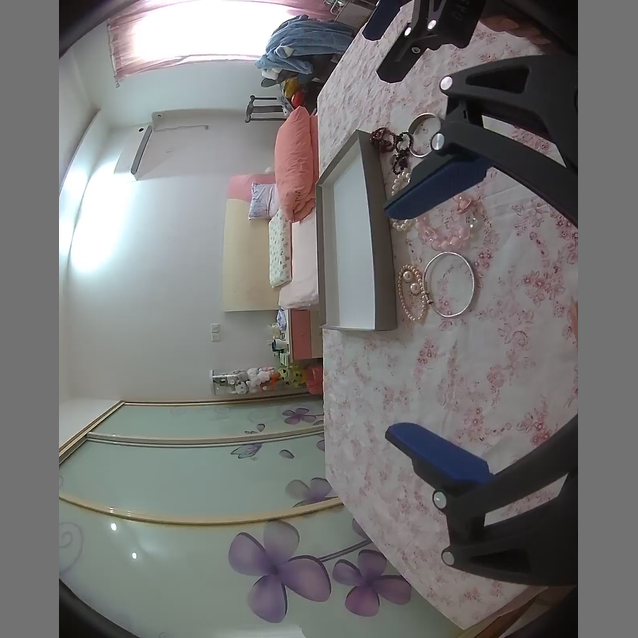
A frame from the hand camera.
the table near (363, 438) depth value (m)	0.41
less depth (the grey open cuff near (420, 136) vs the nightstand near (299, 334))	grey open cuff
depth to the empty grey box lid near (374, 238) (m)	0.31
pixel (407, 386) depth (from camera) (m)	0.30
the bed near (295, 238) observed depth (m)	1.92
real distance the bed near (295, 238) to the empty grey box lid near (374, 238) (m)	1.72
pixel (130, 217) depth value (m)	1.94
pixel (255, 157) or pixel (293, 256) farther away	pixel (255, 157)
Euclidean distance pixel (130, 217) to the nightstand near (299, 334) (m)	2.30
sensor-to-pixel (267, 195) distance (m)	2.24
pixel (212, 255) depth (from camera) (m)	2.28
